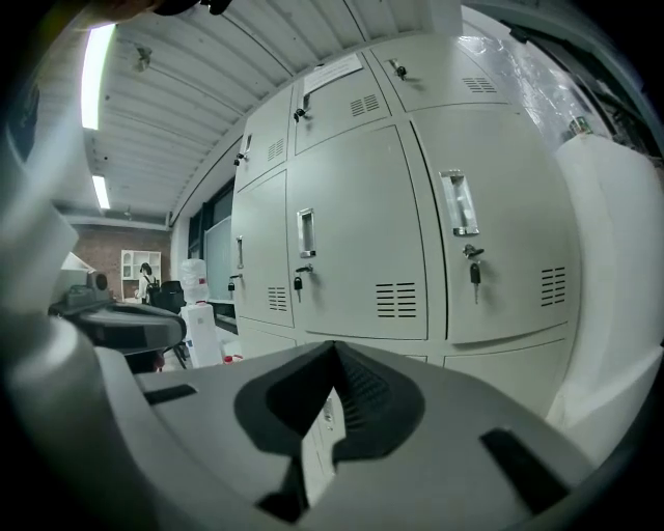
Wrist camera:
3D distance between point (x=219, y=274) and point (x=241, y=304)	2362 mm
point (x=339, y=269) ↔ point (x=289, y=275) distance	129 mm
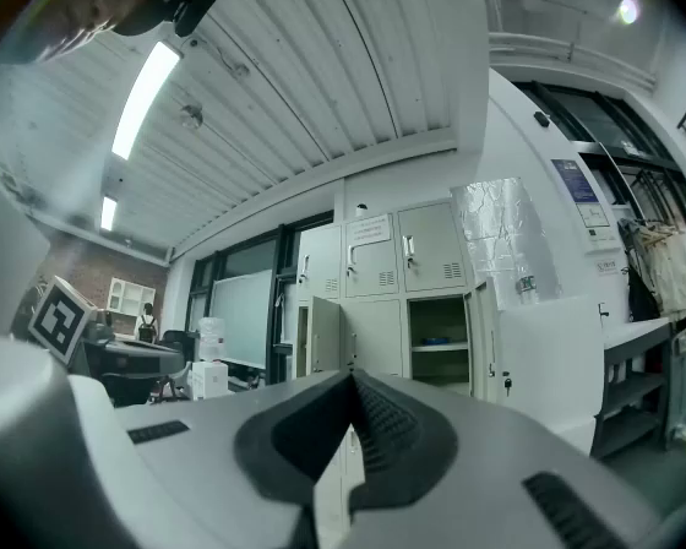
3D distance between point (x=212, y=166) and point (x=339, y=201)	1613 mm
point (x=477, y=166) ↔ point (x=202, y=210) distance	3642 mm
